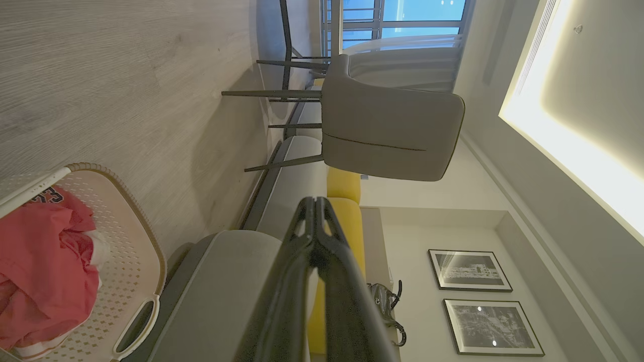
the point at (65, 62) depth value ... 42 cm
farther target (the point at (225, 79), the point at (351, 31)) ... The point at (351, 31)
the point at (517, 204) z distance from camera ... 259 cm
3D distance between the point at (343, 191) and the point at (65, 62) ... 216 cm
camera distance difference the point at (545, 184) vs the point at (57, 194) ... 200 cm
